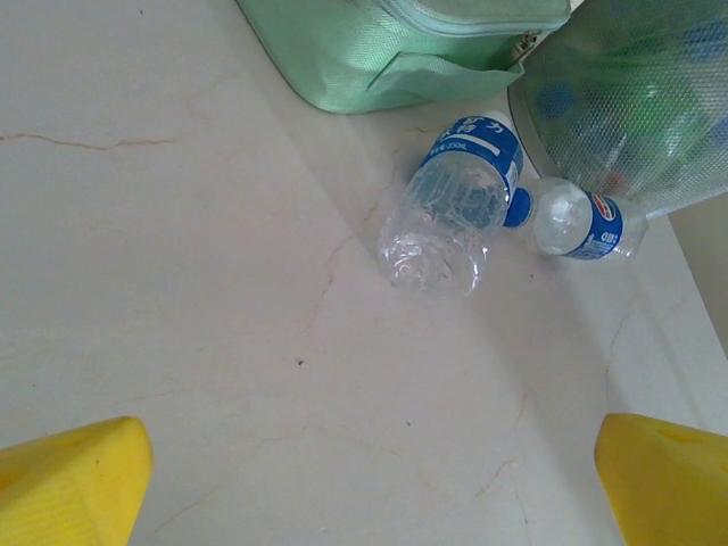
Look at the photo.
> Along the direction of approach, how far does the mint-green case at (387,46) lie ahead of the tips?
20.6 cm
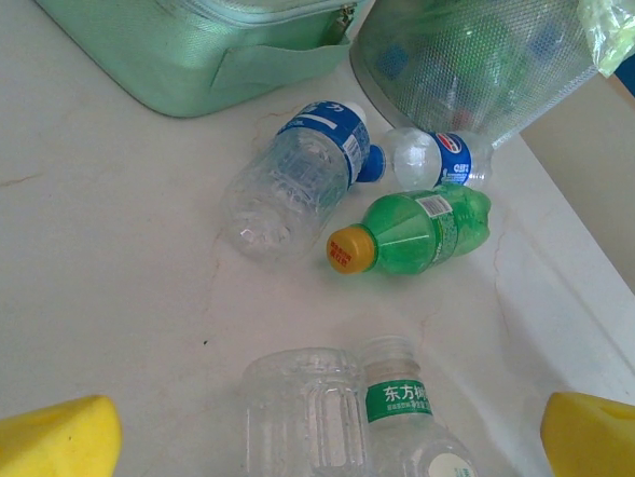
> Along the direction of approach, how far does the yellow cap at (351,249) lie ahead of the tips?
17.2 cm
